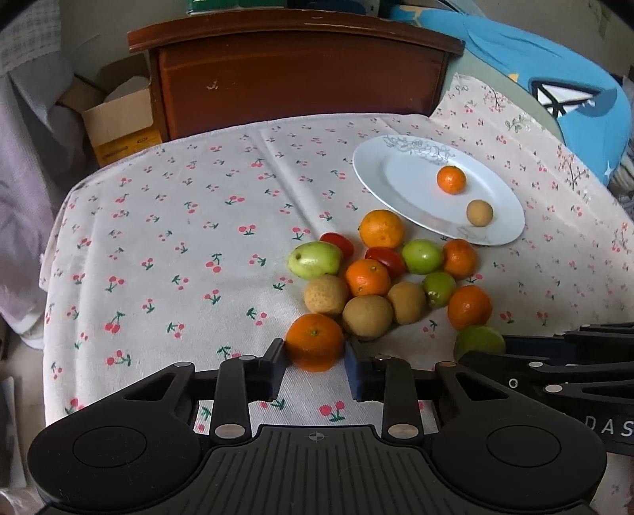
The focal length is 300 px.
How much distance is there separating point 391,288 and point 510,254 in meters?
0.153

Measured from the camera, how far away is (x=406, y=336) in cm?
18.2

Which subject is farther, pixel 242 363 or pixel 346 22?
pixel 346 22

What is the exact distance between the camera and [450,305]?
0.594 feet

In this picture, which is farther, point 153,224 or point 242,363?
point 153,224

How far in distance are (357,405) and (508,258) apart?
0.202 m

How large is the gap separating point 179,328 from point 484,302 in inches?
7.86

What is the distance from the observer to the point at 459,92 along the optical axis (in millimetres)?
386

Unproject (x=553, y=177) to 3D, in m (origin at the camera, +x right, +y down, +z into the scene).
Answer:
(0.327, -0.134, 0.298)

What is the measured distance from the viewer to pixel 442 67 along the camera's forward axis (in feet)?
1.257

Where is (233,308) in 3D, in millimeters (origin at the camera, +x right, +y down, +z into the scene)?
(-56, 23, 188)

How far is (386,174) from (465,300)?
0.580ft

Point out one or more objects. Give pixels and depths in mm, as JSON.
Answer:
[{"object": "orange", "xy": [315, 343], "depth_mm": 153}, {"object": "dull cardboard box", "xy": [119, 119], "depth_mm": 352}, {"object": "matt woven cloth", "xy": [178, 246], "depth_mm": 219}]

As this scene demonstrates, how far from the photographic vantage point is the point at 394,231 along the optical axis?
21.4 cm

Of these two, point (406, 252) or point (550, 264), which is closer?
point (406, 252)

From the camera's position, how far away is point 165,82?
0.266 metres

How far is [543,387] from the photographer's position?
0.089 meters

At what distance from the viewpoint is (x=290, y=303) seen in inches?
7.65
